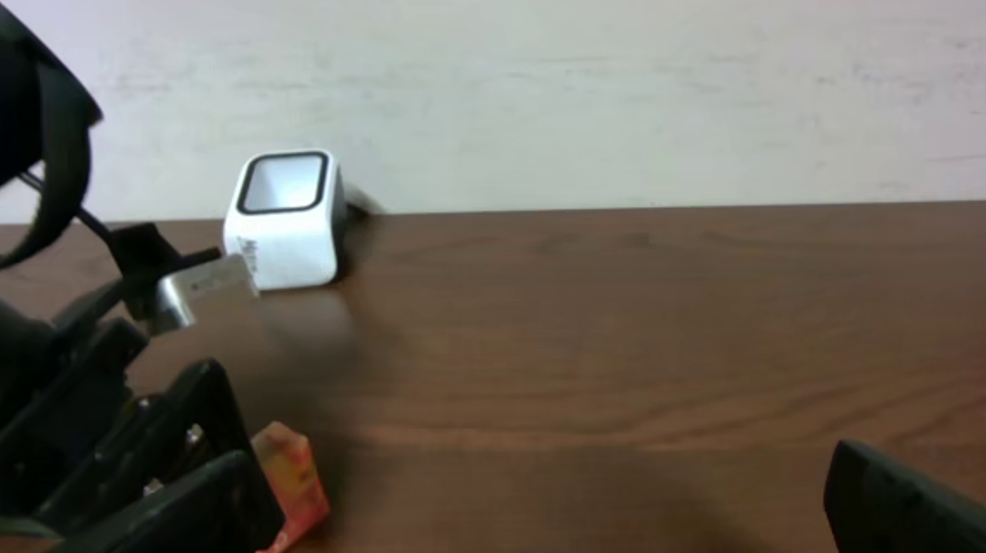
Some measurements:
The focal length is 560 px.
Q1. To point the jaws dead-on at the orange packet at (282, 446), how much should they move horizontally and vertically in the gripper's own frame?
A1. 11.2 cm left / 9.4 cm down

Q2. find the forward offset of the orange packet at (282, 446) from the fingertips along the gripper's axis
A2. 12.5 cm

